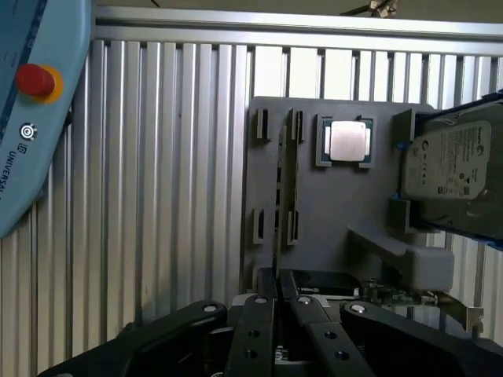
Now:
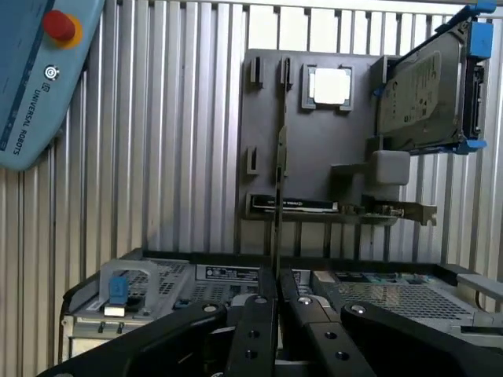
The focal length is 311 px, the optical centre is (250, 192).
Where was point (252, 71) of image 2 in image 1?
[259, 125]
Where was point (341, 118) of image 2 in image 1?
[360, 176]
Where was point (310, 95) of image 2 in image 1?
[326, 151]
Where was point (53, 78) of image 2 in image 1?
[30, 137]
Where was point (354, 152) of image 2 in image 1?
[373, 215]
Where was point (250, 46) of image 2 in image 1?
[256, 93]
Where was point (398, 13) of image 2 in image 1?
[424, 54]
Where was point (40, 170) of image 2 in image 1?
[20, 235]
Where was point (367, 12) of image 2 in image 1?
[389, 52]
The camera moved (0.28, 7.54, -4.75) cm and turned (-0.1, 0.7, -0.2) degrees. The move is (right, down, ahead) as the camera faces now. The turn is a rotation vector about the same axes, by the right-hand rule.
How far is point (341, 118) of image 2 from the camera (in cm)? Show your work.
In image 1: (360, 176)
Lens distortion: small
Without the rotation = (360, 176) rotated by (0.1, -0.7, 0.2) degrees = (356, 176)
Disparity in y = 176 - 118 = 58 px
Pixels from centre = 176 - 192 = -16 px
Depth = (focal length * move down - pixels from centre * move ahead) / disparity = (311 * 7.54 - (-16) * (-4.75)) / 58 = (2344.94 - 76) / 58 = 2268.94 / 58 = 39.1 cm
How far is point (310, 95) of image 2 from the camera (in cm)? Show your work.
In image 1: (326, 151)
Lens distortion: small
Without the rotation = (326, 151) rotated by (0.1, -0.7, 0.2) degrees = (322, 151)
Disparity in y = 151 - 95 = 56 px
Pixels from centre = 151 - 192 = -41 px
Depth = (focal length * move down - pixels from centre * move ahead) / disparity = (311 * 7.54 - (-41) * (-4.75)) / 56 = (2344.94 - 194.75) / 56 = 2150.19 / 56 = 38.4 cm
